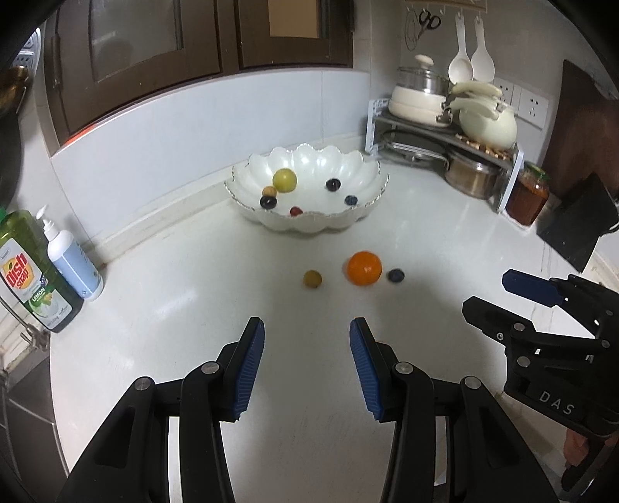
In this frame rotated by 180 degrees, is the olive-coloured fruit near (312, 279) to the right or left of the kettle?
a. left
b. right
b

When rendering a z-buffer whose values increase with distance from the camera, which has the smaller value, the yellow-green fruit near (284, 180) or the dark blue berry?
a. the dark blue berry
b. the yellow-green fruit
a

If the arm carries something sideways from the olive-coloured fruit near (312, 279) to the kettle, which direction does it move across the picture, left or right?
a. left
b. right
b

